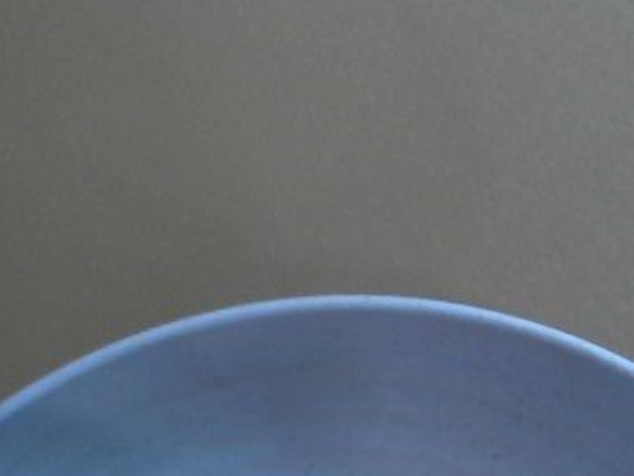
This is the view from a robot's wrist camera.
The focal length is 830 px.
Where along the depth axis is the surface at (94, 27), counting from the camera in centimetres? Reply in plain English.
About 18.8 cm from the camera.

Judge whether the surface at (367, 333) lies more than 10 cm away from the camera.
yes

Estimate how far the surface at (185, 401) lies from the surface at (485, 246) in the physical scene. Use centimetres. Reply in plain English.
Estimated: 7.6 cm.

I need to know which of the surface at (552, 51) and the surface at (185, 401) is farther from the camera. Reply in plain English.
The surface at (552, 51) is deeper.

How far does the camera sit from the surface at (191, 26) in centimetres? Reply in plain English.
I'd estimate 19.0 cm.

